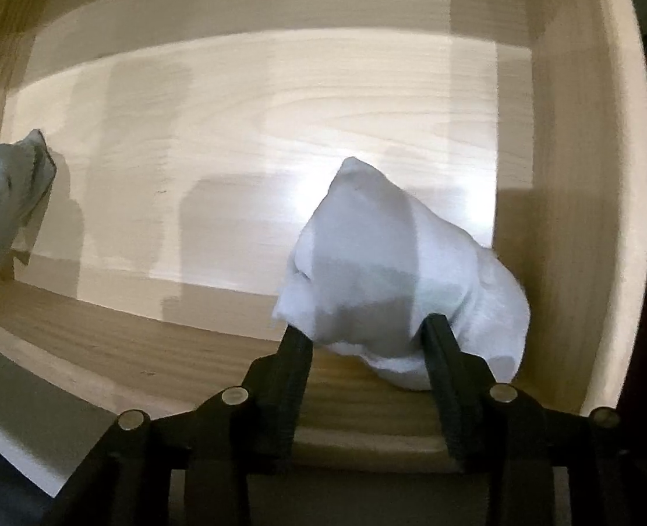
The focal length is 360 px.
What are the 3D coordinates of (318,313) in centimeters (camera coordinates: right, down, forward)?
(-0.2, 1.4, 10.1)

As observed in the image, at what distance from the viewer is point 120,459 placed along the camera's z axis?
0.188 feet

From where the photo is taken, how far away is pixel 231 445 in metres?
0.06

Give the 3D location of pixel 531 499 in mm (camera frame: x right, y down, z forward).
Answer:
(34, 42, 44)

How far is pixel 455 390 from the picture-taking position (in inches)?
3.06

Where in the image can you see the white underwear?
(398, 271)

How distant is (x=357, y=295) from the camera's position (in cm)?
10.2

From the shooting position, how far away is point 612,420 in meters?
0.06

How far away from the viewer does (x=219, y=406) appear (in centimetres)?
7.3

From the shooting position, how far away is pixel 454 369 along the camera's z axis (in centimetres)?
8.4

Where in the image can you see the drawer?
(264, 91)

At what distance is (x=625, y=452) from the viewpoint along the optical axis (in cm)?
4.8
